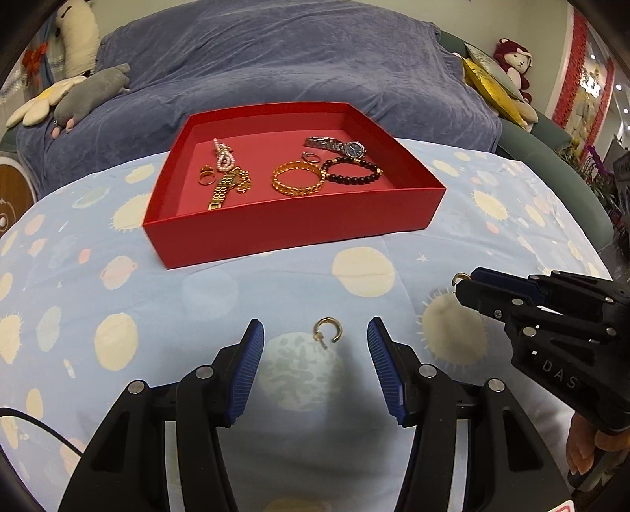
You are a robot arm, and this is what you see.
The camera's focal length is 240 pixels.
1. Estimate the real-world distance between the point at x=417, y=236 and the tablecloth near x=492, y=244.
11 cm.
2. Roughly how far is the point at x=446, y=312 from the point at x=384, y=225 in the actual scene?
9 cm.
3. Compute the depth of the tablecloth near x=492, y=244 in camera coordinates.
22 cm.
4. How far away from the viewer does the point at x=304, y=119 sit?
32 cm.
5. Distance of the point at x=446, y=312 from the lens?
17 cm.
